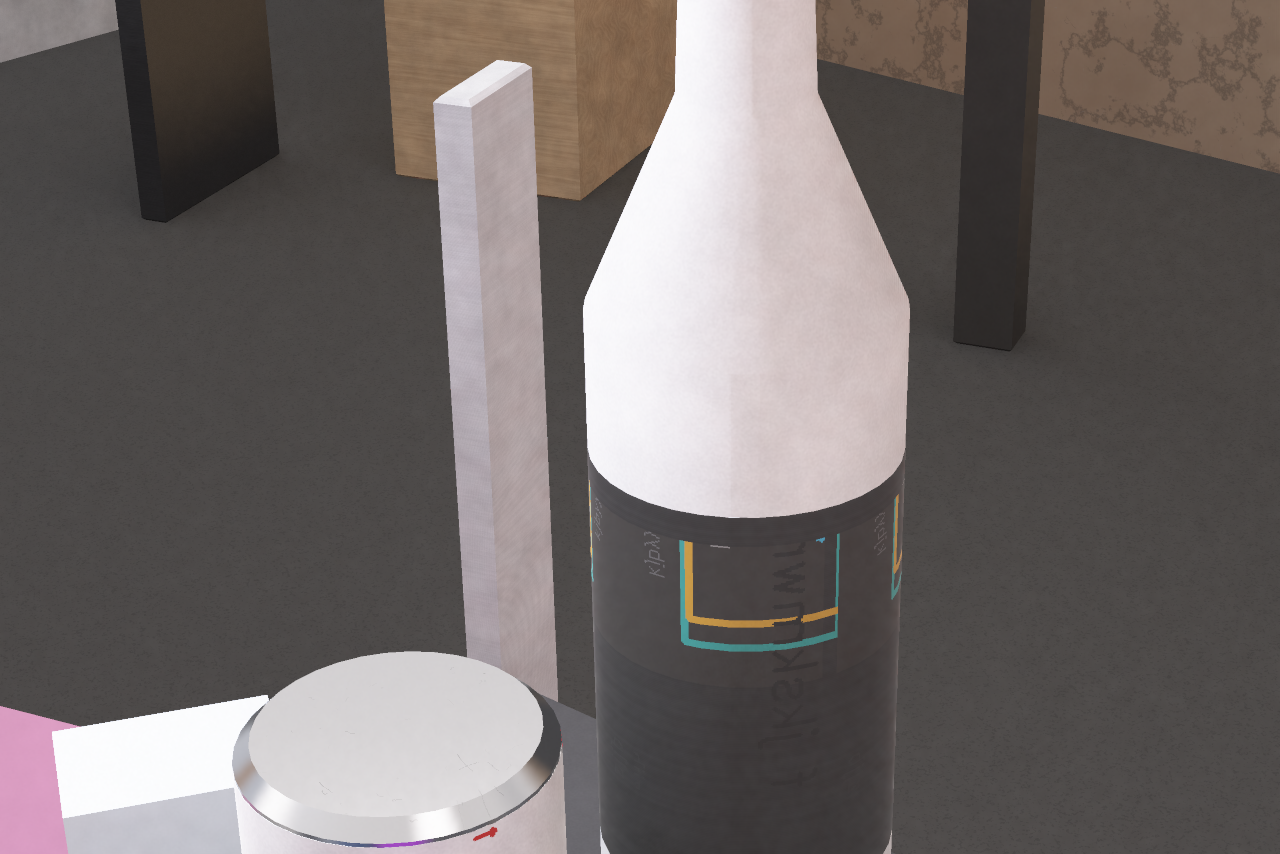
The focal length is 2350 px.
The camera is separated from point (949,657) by 2.4 m.
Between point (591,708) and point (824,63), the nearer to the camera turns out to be point (591,708).
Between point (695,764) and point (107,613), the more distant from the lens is point (107,613).
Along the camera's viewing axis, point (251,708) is 0.6 m out.
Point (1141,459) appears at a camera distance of 2.7 m.
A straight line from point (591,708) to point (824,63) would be 2.0 m long.
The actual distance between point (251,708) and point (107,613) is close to 1.9 m.
